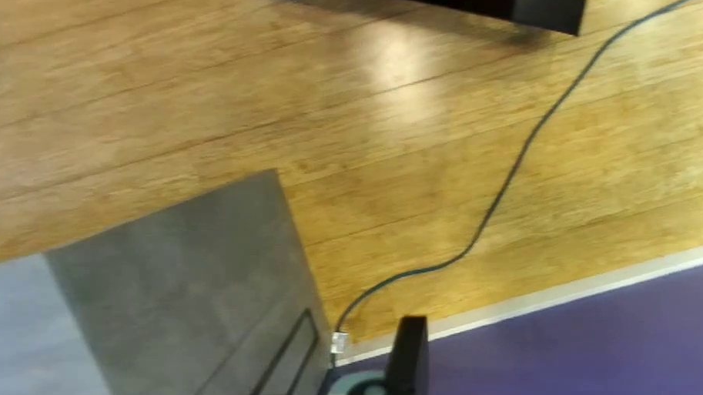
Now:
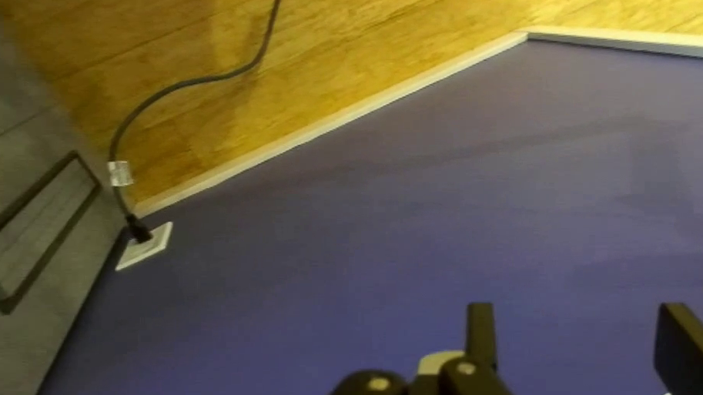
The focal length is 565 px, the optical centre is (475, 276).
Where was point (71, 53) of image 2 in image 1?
[325, 227]
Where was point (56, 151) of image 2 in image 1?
[297, 310]
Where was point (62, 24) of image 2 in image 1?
[325, 205]
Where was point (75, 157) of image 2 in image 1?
[307, 314]
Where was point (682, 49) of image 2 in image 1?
out of view
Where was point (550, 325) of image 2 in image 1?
out of view
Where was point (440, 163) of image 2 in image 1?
out of view
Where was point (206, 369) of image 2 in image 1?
out of view
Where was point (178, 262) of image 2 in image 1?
out of view
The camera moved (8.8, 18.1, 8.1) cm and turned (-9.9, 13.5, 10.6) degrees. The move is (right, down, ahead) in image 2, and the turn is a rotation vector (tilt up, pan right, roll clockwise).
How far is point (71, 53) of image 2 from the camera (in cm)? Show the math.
Same point in image 1: (325, 227)
Lens distortion: small
Without the rotation = (325, 227) rotated by (9.9, -13.5, -10.6) degrees = (146, 162)
Disparity in y = 162 − 53 = 109 px
Pixels from centre = 162 − 276 = -114 px
Depth = (focal length × move down − pixels from centre × move ahead) / disparity = (565 × 18.1 − (-114) × 8.1) / 109 = (10226.5 − (-923.4)) / 109 = 11149.9 / 109 = 102.3 cm
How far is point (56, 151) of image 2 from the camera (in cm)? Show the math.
Same point in image 1: (297, 310)
Lens distortion: small
Without the rotation = (297, 310) rotated by (9.9, -13.5, -10.6) degrees = (138, 260)
Disparity in y = 260 − 151 = 109 px
Pixels from centre = 260 − 276 = -16 px
Depth = (focal length × move down − pixels from centre × move ahead) / disparity = (565 × 18.1 − (-16) × 8.1) / 109 = (10226.5 − (-129.6)) / 109 = 10356.1 / 109 = 95.0 cm
